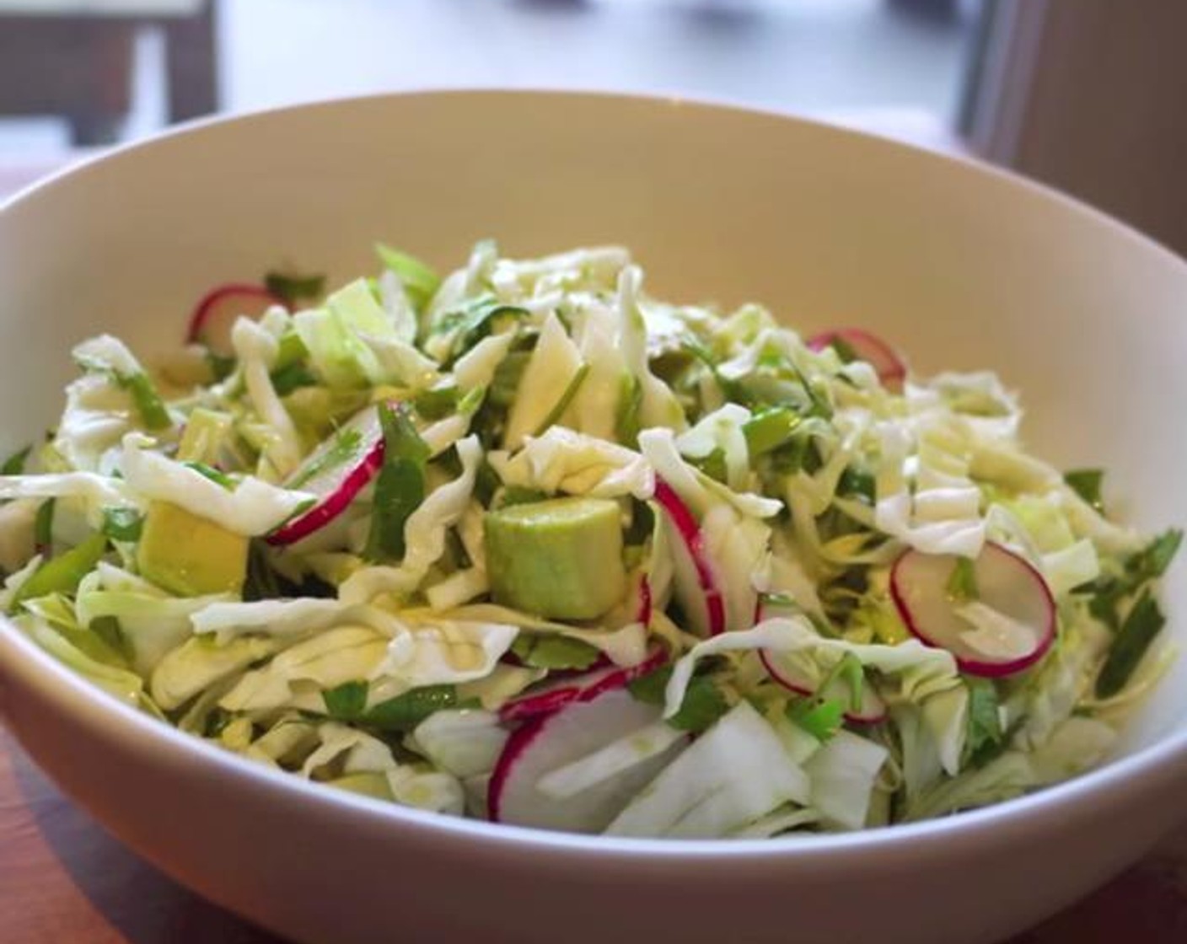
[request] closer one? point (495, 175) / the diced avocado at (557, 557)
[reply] the diced avocado at (557, 557)
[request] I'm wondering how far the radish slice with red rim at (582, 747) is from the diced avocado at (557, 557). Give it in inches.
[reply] ~1.3 inches
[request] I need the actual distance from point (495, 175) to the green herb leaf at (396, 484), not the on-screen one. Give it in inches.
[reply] ~5.7 inches
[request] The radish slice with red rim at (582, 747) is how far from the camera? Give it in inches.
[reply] ~15.6 inches
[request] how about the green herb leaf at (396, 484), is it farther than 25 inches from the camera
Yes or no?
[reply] no
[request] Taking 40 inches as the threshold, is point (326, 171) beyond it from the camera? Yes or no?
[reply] no
